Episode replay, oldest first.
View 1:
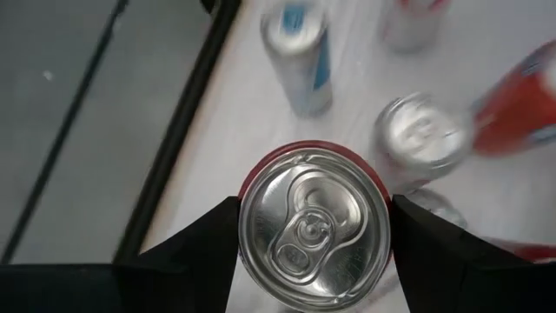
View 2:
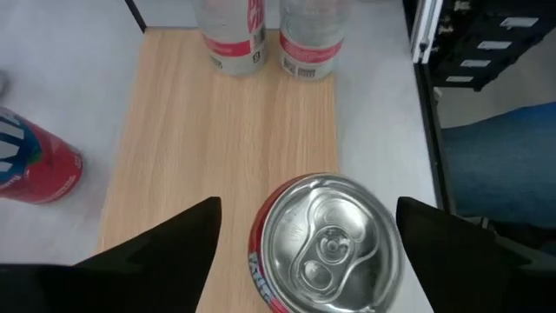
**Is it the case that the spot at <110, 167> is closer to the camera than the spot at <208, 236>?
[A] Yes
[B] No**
[B] No

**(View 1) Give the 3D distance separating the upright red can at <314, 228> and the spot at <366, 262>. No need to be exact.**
2 cm

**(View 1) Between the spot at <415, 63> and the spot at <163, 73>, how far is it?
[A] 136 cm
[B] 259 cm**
[A] 136 cm

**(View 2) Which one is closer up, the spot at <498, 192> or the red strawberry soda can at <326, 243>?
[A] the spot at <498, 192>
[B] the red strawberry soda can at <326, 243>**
[B] the red strawberry soda can at <326, 243>

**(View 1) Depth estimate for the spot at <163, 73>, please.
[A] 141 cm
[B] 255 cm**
[A] 141 cm

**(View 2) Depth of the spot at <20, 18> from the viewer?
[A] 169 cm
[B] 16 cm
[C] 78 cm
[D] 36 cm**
[D] 36 cm

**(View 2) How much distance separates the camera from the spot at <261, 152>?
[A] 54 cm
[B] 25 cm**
[B] 25 cm

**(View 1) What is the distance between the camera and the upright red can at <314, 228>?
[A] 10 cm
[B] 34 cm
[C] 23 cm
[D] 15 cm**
[A] 10 cm

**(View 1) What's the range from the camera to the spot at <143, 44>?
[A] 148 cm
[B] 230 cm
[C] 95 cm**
[A] 148 cm

